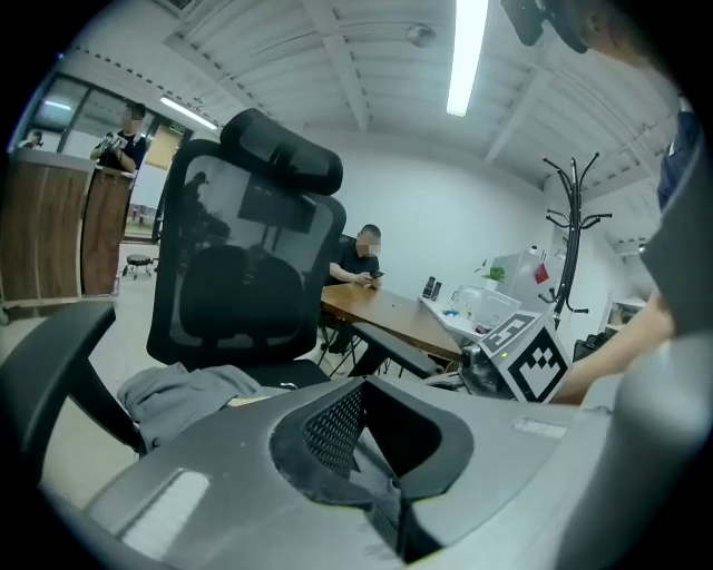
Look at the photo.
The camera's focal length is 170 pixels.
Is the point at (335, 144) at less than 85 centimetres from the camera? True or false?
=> false
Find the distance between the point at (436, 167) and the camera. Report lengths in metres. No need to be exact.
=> about 1.67 metres
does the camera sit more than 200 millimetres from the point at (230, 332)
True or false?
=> true
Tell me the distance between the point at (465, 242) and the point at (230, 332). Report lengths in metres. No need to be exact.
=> about 2.07 metres
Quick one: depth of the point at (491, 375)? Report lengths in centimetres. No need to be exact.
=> about 13 centimetres
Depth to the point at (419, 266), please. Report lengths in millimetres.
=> about 1785 millimetres
